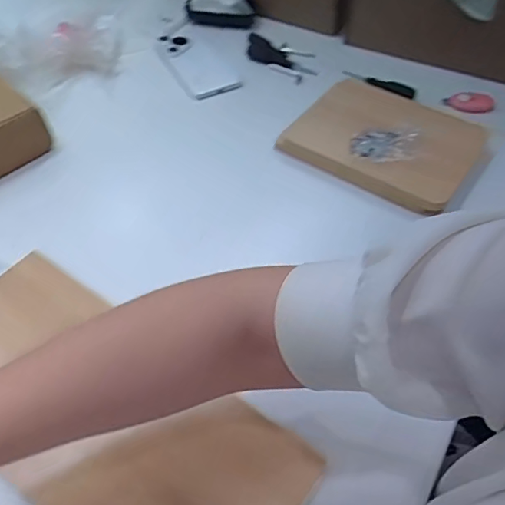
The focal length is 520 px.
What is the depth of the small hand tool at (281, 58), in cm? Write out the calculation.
Edge pixels: (247, 48), (316, 73)
Actual size across the view ~ 11.1 cm
Size in the image = sqrt((316 - 247)**2 + (73 - 48)**2) = 73 px
Distance from the camera = focal length * actual size / size in the image = 520 * 11.1 / 73 = 79.1 cm
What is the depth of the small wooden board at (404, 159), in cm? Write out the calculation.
Edge pixels: (310, 106), (465, 177)
Actual size across the view ~ 20.9 cm
Size in the image = sqrt((465 - 310)**2 + (177 - 106)**2) = 170 px
Distance from the camera = focal length * actual size / size in the image = 520 * 20.9 / 170 = 63.9 cm
